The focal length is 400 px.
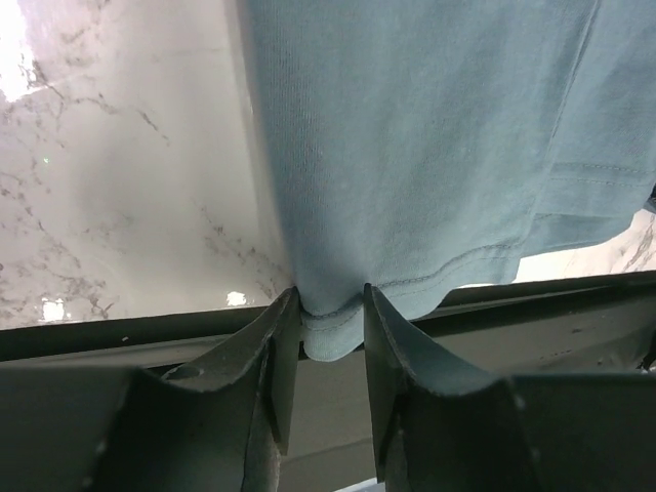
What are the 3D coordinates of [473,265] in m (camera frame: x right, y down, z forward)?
(0.063, 0.008, 0.183)

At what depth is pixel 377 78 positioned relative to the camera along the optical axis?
118 millimetres

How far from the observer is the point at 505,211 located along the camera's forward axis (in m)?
0.17

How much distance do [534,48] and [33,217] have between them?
163 mm

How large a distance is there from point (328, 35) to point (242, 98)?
0.093 ft

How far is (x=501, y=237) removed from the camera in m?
0.18

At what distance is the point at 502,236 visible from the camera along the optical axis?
0.594ft

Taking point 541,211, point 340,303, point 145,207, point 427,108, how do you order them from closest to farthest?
1. point 145,207
2. point 427,108
3. point 340,303
4. point 541,211

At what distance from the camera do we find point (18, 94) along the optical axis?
0.09 metres

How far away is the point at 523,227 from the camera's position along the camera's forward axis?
18.2 cm

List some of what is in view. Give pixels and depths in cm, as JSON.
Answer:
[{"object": "teal cloth", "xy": [431, 154], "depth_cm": 14.2}]

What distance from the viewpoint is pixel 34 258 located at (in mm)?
107

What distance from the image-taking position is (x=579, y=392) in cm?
3.2

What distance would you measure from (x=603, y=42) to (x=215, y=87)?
0.471ft

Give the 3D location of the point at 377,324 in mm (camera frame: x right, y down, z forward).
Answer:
(12, 20, 107)

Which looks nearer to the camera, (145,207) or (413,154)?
(145,207)

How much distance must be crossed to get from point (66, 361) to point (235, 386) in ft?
0.32

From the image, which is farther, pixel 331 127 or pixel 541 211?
pixel 541 211
